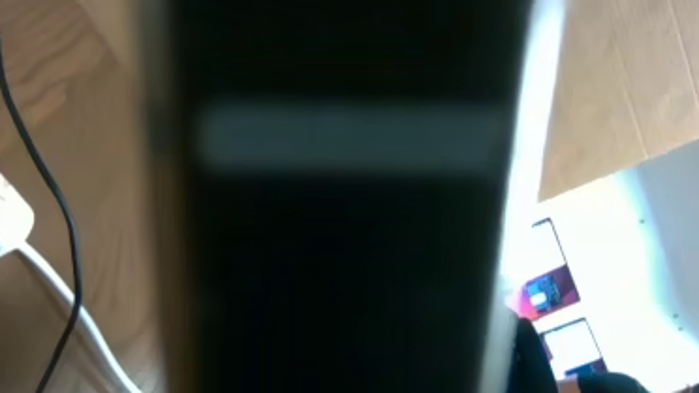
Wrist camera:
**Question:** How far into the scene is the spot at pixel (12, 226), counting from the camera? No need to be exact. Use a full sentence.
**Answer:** The camera sees the spot at pixel (12, 226) at a depth of 47 cm.

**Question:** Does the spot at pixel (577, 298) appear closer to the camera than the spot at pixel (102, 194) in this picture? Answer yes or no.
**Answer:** no

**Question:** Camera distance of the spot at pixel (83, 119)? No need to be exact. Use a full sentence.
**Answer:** The distance from the camera to the spot at pixel (83, 119) is 69 cm.

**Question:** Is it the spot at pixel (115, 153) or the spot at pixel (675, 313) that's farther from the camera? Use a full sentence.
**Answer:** Seen from the camera, of the spot at pixel (115, 153) and the spot at pixel (675, 313) the further one is the spot at pixel (675, 313).

